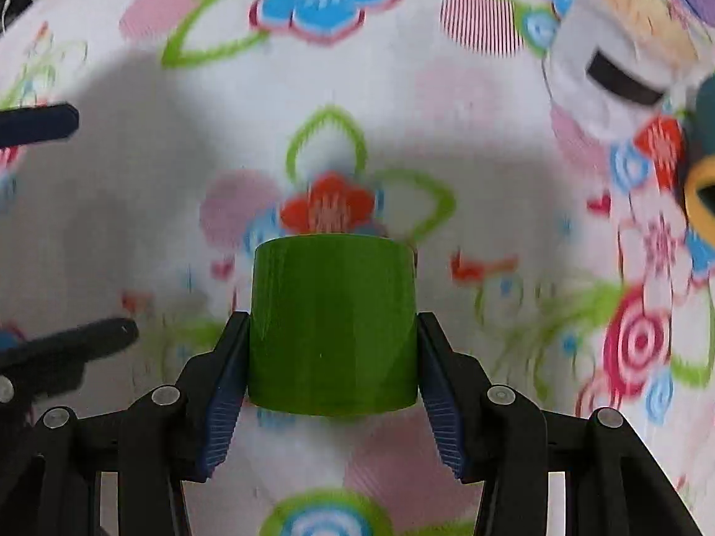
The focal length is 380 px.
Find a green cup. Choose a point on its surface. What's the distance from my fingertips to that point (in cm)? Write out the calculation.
Where the fingertips would meet: pixel (335, 330), depth: about 12.9 cm
Green cup: pixel (333, 343), depth: about 9.1 cm
Forward = object depth - fingertip depth = 9.1 - 12.9 = -3.8 cm
Right of the fingertips: about -0.1 cm
Down from the fingertips: about -0.7 cm
Distance = sqrt(forward^2 + right^2 + down^2) = sqrt((-3.8)^2 + (-0.1)^2 + (-0.7)^2) = 3.9 cm
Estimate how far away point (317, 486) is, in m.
0.129
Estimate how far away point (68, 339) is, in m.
0.088
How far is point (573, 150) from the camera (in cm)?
16.3
